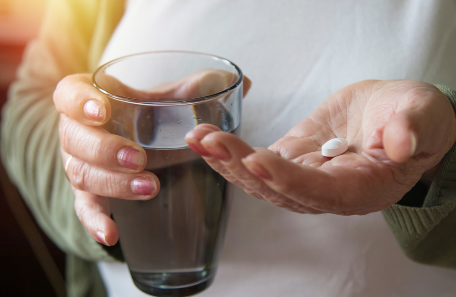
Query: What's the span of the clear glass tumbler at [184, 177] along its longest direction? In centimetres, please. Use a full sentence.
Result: In the real world, the longest dimension of the clear glass tumbler at [184, 177] is about 13.3cm.
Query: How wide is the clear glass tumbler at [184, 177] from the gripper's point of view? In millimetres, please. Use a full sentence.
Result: Side to side, the width of the clear glass tumbler at [184, 177] is about 77mm.
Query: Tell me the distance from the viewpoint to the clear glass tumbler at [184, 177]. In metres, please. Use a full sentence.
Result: Measured from the camera, the clear glass tumbler at [184, 177] is 0.224m away.
